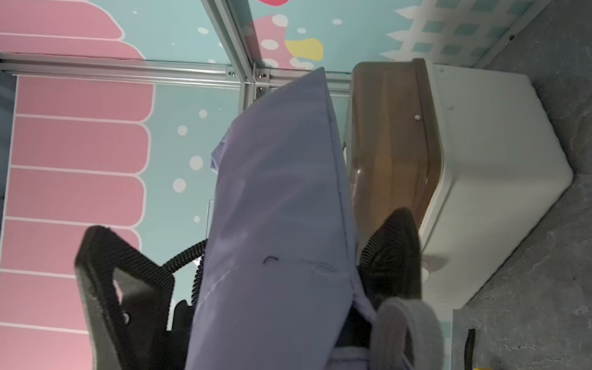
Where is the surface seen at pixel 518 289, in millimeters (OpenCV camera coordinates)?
(279, 122, 440)

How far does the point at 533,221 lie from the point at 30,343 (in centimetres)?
94.0

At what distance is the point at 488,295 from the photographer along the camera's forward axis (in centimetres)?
51.1

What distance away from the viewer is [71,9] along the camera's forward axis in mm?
640

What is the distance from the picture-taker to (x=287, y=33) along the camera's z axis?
25.54 inches

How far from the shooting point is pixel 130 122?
80.1 cm

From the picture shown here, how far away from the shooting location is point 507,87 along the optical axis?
1.421 ft

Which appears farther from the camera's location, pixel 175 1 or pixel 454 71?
pixel 175 1

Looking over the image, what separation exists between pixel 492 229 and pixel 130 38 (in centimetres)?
68.3

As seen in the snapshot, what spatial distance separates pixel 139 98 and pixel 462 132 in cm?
67.6

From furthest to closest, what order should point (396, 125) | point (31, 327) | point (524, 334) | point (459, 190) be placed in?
point (31, 327)
point (524, 334)
point (396, 125)
point (459, 190)

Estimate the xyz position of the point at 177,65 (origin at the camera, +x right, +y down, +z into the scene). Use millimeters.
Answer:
(-245, -229, 782)

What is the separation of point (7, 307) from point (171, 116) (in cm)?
51.7

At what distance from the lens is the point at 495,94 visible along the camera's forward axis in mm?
423

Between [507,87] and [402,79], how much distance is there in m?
0.123

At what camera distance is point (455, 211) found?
1.255 feet

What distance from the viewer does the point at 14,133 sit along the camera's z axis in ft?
2.671

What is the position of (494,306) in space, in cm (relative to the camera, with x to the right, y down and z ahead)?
(27.8, 16.0, 49.1)

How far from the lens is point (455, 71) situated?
0.446 meters

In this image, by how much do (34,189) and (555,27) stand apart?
95.4 centimetres

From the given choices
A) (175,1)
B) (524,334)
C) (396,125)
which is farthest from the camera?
(175,1)

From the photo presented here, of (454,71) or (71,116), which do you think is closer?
(454,71)

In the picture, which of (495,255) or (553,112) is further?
(495,255)
